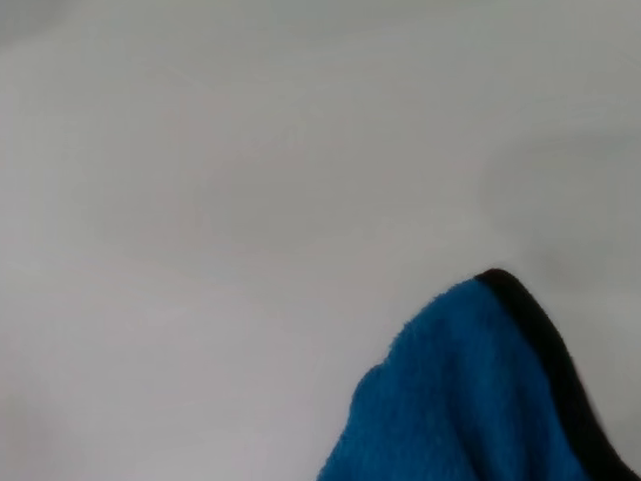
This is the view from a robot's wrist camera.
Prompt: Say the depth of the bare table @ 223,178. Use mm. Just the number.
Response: 263

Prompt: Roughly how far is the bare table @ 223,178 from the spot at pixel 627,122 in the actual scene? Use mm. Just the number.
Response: 143

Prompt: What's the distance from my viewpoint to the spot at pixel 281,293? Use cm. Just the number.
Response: 23.5

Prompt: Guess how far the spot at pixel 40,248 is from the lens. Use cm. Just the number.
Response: 26.1

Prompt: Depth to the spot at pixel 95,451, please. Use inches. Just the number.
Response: 8.6

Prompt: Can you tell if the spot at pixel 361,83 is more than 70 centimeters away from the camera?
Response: no

